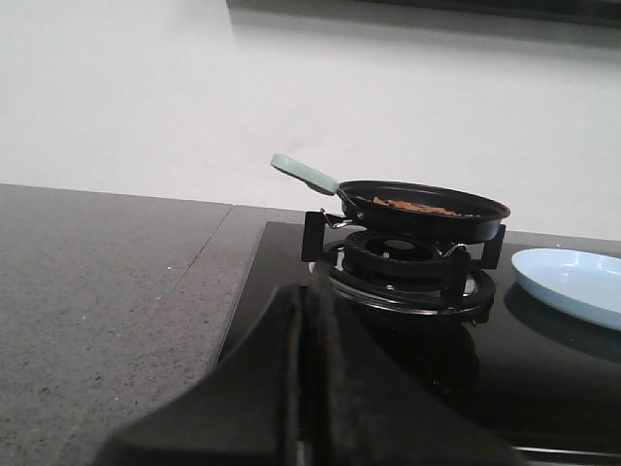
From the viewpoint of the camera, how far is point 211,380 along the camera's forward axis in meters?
0.07

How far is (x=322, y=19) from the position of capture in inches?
26.87

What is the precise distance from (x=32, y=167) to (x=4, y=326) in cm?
47.4

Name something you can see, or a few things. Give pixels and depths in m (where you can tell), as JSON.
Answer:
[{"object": "pale green handle", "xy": [304, 173], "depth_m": 0.398}, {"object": "meat", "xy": [418, 207]}]

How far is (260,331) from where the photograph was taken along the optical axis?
0.10 meters

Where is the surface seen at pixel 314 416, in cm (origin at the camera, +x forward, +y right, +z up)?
(8.7, 0.1, -3.7)

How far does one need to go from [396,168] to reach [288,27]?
0.26m

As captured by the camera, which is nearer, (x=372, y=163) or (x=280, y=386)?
(x=280, y=386)

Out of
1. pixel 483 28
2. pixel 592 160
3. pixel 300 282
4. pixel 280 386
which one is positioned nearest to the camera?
pixel 280 386

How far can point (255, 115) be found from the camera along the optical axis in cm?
71.9

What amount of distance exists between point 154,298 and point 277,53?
0.43 meters

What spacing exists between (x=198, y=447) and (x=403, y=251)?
0.41 metres

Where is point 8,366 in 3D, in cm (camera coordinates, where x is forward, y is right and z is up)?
(29.4, -18.6, -9.5)

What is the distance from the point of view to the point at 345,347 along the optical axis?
89mm

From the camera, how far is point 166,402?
26.5 centimetres

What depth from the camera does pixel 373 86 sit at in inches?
27.85

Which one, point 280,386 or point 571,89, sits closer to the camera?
point 280,386

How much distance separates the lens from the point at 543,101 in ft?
2.34
